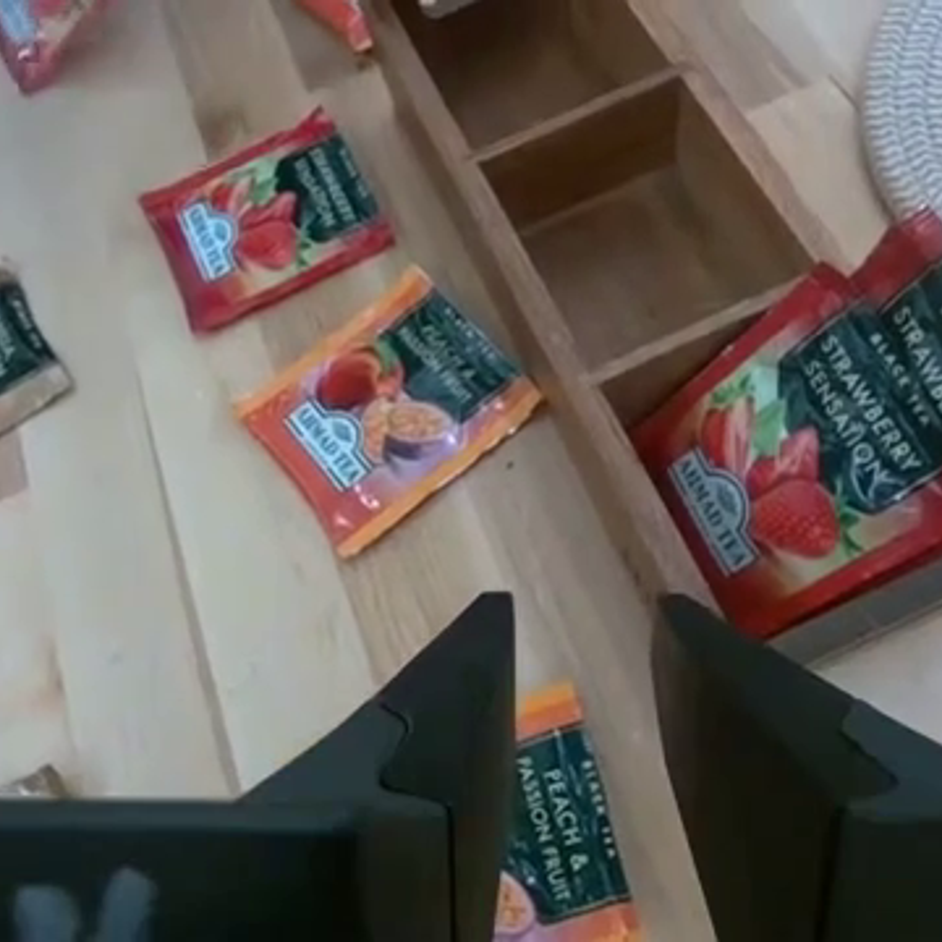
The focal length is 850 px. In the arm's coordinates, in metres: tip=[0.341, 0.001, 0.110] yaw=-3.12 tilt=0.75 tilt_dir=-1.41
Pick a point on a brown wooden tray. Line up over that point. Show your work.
Brown wooden tray: pixel (613, 184)
Going straight down, the gripper lands at: (600, 724)
Error right in the image: about 0.011 m
Error up in the image: about 0.166 m
Image right, in the arm's axes = (cos(yaw), sin(yaw)) = (cos(-3.12), sin(-3.12)) = (-1.000, -0.022)
Image up, in the arm's axes = (-sin(yaw), cos(yaw)) = (0.022, -1.000)
Move = error right * image right + error up * image up = 0.011 * (-1.000, -0.022) + 0.166 * (0.022, -1.000) = (-0.007, -0.166) m
New position = tip + move = (0.341, 0.001) + (-0.007, -0.166) = (0.334, -0.165) m
Length of the move = sqrt((-0.007)^2 + (-0.166)^2) = 0.166 m
Lined up to begin with (within 0.02 m)? 0.166 >= 0.02, so no
